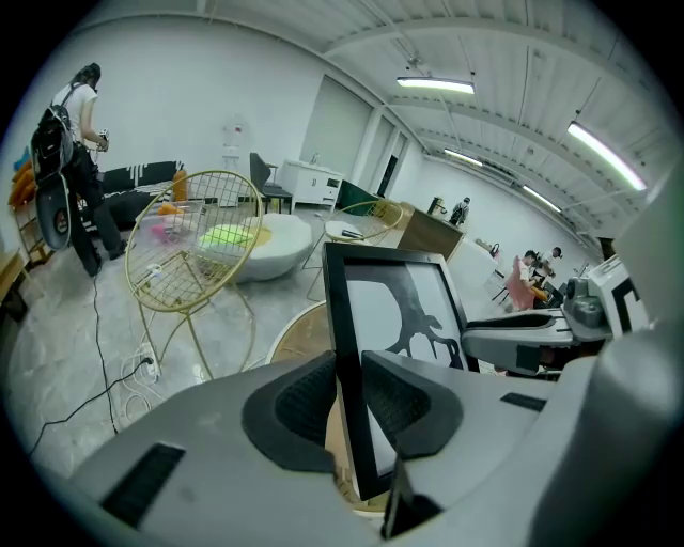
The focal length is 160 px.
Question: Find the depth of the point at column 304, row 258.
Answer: About 109.1 cm from the camera.

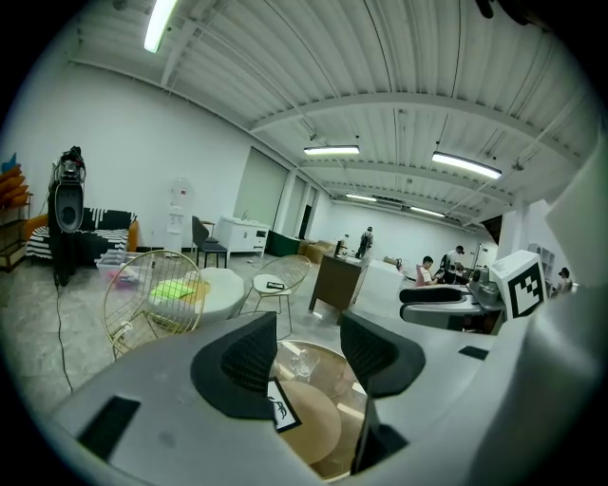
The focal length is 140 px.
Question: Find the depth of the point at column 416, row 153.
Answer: About 195.7 cm from the camera.

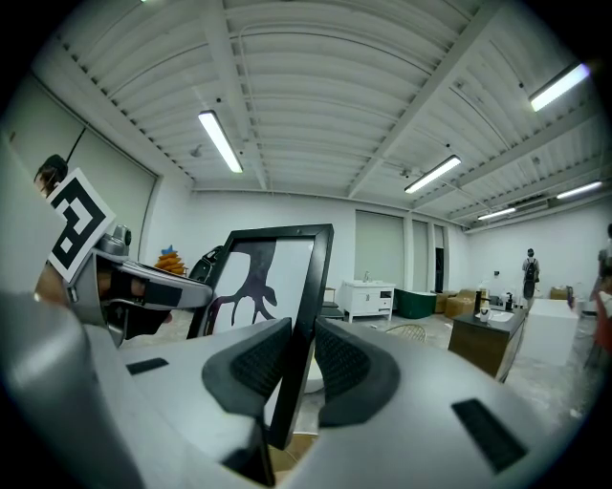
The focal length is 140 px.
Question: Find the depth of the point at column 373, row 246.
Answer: About 332.4 cm from the camera.

